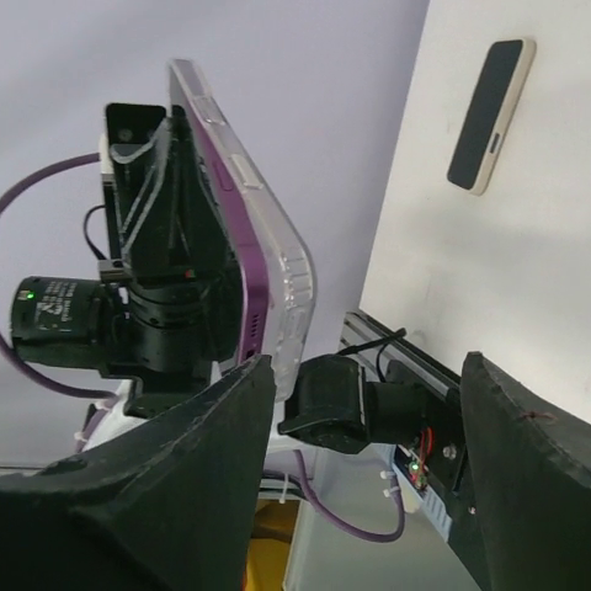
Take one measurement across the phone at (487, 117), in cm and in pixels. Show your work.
Actual size ≈ 14.7 cm
Opposite edges: (462, 188), (516, 40)
Size in the image = √((516 − 462)² + (188 − 40)²) = 158 px
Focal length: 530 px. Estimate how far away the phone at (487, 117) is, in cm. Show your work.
Distance from the camera = focal length × actual size ÷ size in the image = 530 × 14.7 ÷ 158 = 49.3 cm
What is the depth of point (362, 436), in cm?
50.9
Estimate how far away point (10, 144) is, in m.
0.654
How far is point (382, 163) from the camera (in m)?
0.813
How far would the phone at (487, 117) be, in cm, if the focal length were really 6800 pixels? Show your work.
Distance from the camera = focal length × actual size ÷ size in the image = 6800 × 14.7 ÷ 158 = 632.7 cm
